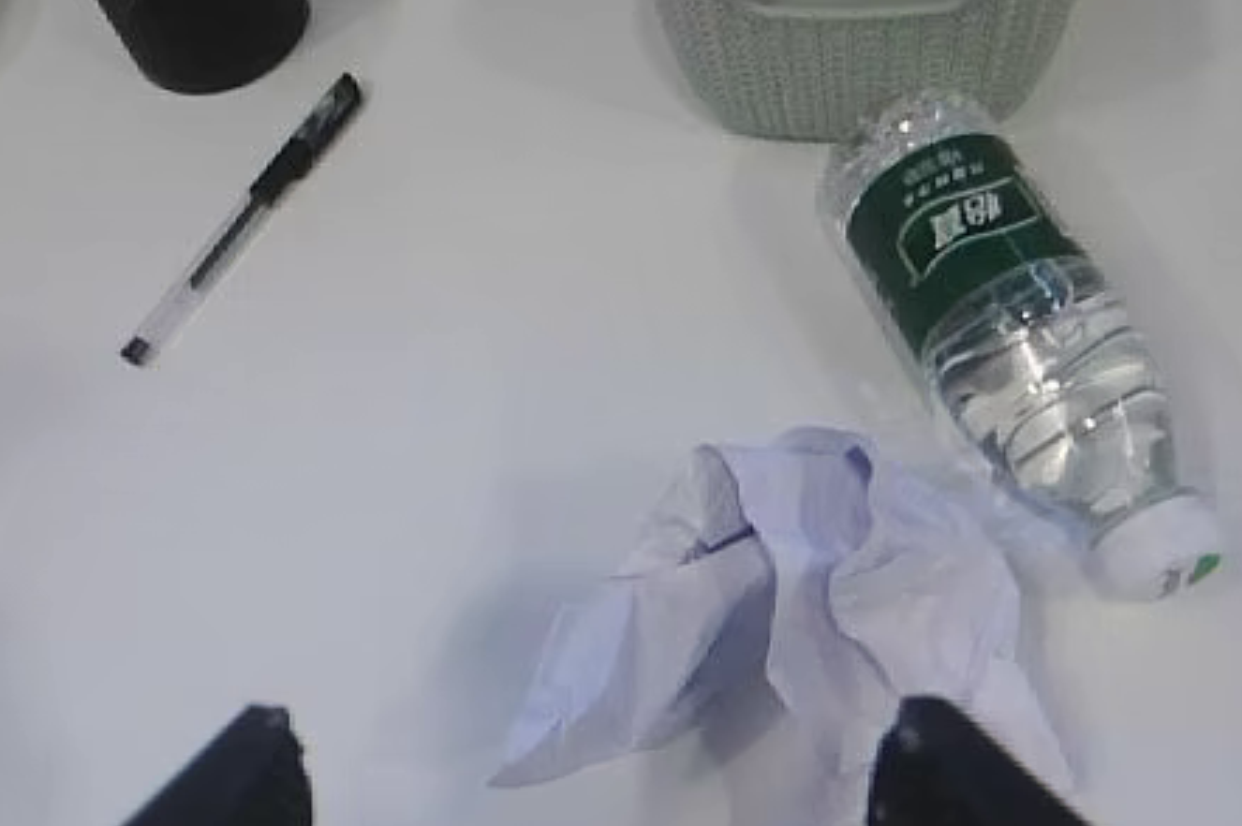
Looking at the picture, what's the actual width of the bottle at column 1012, row 332? I need it in inches. Format: JSON
Answer: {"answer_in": 2.3}
length the bottle at column 1012, row 332 please
I need it in inches. Format: JSON
Answer: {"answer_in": 6.7}
How far back from the lens is the bottle at column 1012, row 332? I need it in inches. Format: JSON
Answer: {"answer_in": 15.7}
Let me know the depth of the dark green label at column 959, row 231. I need it in inches. Format: JSON
Answer: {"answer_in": 16.3}
